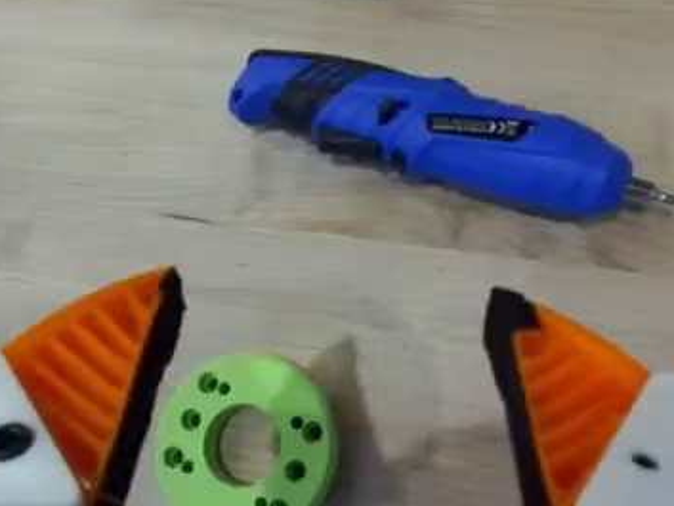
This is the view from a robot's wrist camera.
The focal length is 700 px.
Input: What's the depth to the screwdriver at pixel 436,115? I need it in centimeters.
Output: 33.5 cm
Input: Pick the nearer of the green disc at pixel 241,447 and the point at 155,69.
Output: the green disc at pixel 241,447
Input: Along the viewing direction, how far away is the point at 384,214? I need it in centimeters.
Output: 36.9 cm
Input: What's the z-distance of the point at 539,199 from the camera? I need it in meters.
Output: 0.330 m
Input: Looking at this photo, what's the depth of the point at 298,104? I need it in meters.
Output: 0.360 m
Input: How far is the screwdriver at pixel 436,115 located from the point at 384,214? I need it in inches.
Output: 2.4 in
